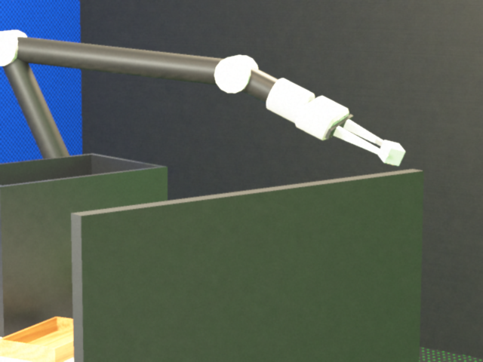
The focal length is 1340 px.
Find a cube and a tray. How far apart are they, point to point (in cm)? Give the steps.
Cube: at (392, 152), depth ~ 211.0 cm
Tray: at (41, 342), depth ~ 188.7 cm
Difference in the image plane ~ 58.8 cm
Depth difference = 211.0 - 188.7 = 22.3 cm
Total distance = sqrt(difference in the image plane**2 + depth difference**2) = sqrt(58.8**2 + 22.3**2) = 62.9 cm
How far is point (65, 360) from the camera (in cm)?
180.6
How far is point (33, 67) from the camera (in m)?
5.843
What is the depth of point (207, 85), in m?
5.668
